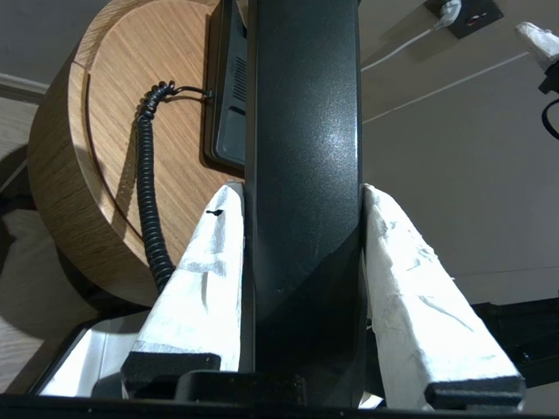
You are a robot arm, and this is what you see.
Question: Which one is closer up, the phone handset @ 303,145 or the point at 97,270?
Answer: The phone handset @ 303,145 is the nearer one.

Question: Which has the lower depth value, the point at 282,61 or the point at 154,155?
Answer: That's the point at 282,61.

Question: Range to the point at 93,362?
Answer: 23.6 inches from the camera.

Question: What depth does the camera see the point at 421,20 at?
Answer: Depth: 31.0 inches.

